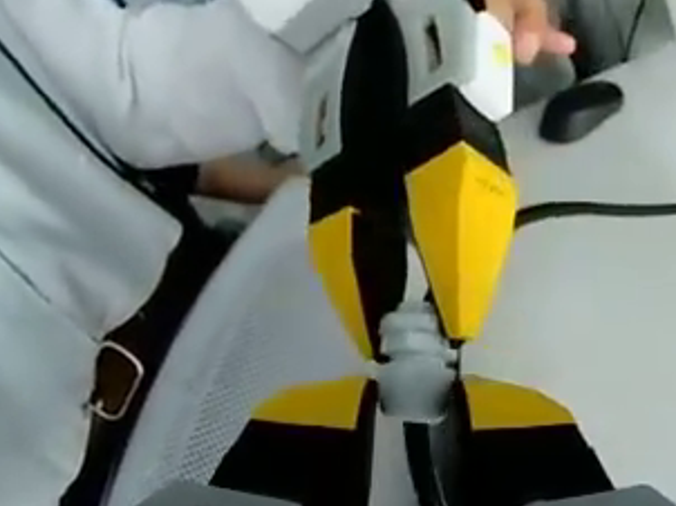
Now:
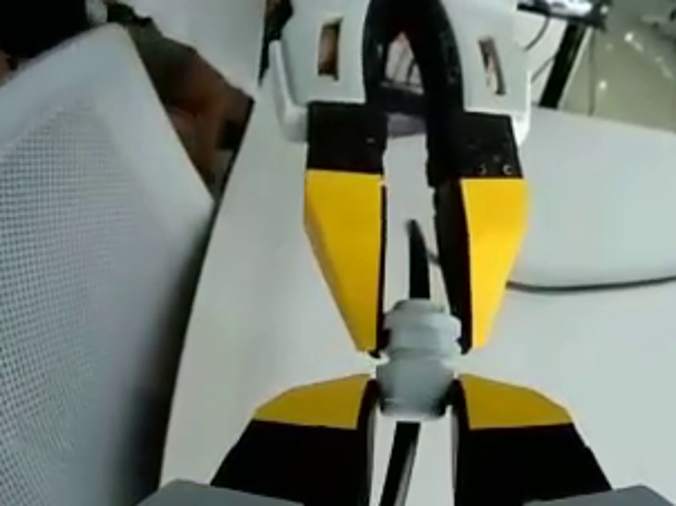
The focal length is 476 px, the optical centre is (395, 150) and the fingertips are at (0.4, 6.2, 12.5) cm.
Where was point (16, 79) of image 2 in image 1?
[233, 252]
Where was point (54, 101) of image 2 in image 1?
[271, 254]
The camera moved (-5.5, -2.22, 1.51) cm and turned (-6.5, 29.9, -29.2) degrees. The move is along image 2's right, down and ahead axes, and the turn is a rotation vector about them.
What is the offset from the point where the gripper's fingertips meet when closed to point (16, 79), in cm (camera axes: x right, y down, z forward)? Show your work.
Match in image 1: (233, 252)
Lens distortion: too large to triangulate
Estimated depth ≈ 19.3 cm
Right of the camera ≈ -20.3 cm
Down from the camera ≈ -3.8 cm
From the fingertips = (right, down, depth) - fingertips = (-20.3, -3.8, 19.3) - (0.4, 6.2, 12.5) = (-20.7, -10.0, 6.8) cm
Is that point where the fingertips would close? no
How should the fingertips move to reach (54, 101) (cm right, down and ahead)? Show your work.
Match in image 1: (271, 254)
Lens distortion: too large to triangulate
Estimated depth ≈ 21.8 cm
Right of the camera ≈ -19.3 cm
Down from the camera ≈ -2.8 cm
From the fingertips = (right, down, depth) - fingertips = (-19.3, -2.8, 21.8) - (0.4, 6.2, 12.5) = (-19.7, -9.0, 9.3) cm
Is that point where the fingertips would close? no
